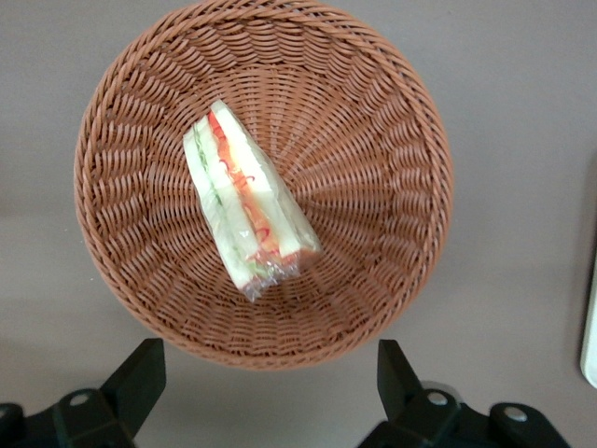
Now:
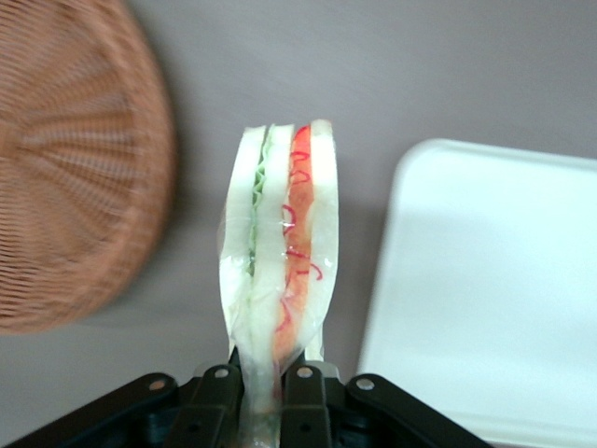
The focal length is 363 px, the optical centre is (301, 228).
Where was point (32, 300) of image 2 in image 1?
[317, 332]
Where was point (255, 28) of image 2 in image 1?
[477, 62]
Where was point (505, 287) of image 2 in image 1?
out of view
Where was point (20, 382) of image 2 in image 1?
[276, 408]
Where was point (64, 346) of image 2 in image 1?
[314, 370]
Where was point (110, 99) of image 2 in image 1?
[364, 145]
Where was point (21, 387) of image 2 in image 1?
[277, 413]
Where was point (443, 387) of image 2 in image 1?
out of view
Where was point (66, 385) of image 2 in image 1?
[317, 405]
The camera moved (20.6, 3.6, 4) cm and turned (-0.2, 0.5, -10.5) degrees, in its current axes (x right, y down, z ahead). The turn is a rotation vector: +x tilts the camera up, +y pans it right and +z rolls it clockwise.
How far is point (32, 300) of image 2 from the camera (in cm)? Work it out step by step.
In image 1: (317, 332)
Lens distortion: small
With the camera's turn undone = (317, 332) rotated by (0.2, -0.5, 10.5) degrees = (295, 332)
Disparity in x = 295 - 32 = 263 px
Pixels from centre = 295 - 301 = -6 px
Depth = (focal length * move right - pixels from centre * move ahead) / disparity = (363 * 20.6 - (-6) * 4) / 263 = (7477.8 - (-24)) / 263 = 7501.8 / 263 = 28.5 cm
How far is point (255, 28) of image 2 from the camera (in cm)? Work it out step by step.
In image 1: (477, 62)
Lens distortion: small
With the camera's turn undone = (477, 62) rotated by (0.2, -0.5, 10.5) degrees = (501, 96)
Disparity in x = 501 - 255 = 246 px
Pixels from centre = 501 - 301 = 200 px
Depth = (focal length * move right - pixels from centre * move ahead) / disparity = (363 * 20.6 - 200 * 4) / 246 = (7477.8 - 800) / 246 = 6677.8 / 246 = 27.1 cm
